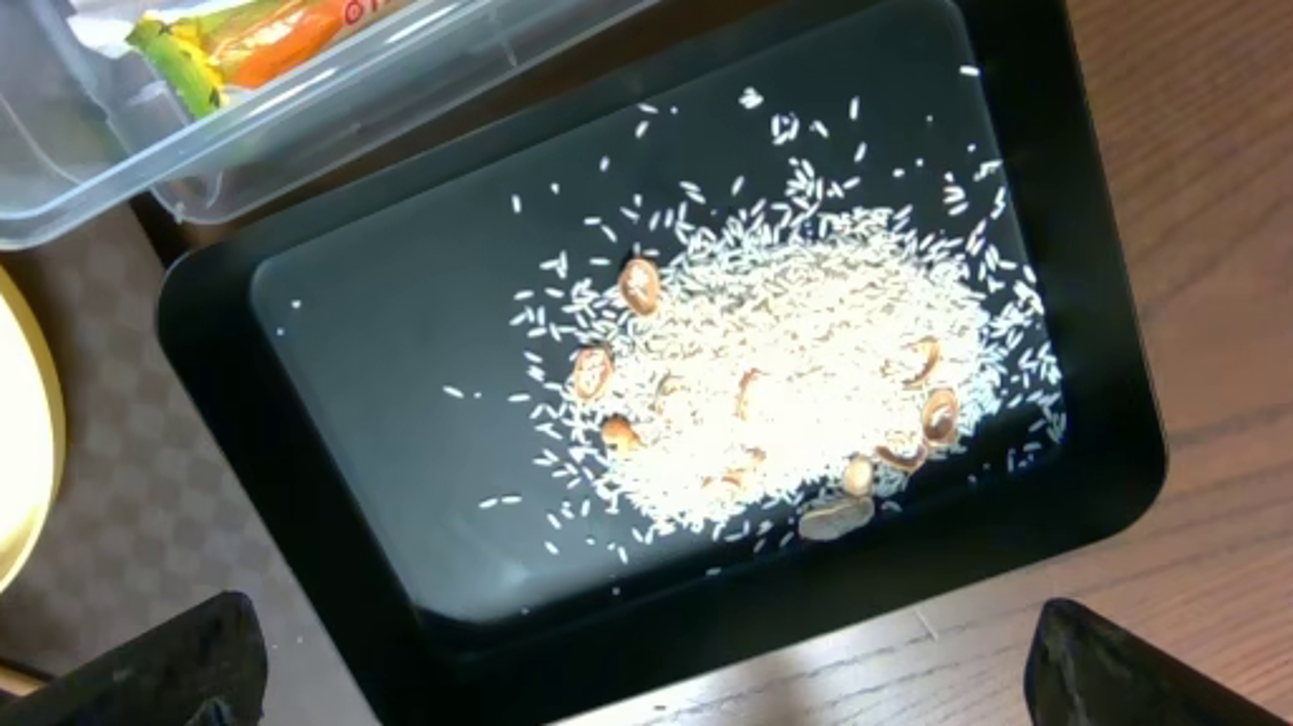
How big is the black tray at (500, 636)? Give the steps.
True size ≈ 27.3 cm
Opposite edges: (277, 538), (1107, 205)
Apparent size = √((1107 − 277)² + (538 − 205)²) = 894 px
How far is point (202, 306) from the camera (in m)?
0.26
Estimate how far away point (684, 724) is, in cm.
32.7
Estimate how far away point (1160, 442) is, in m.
0.25
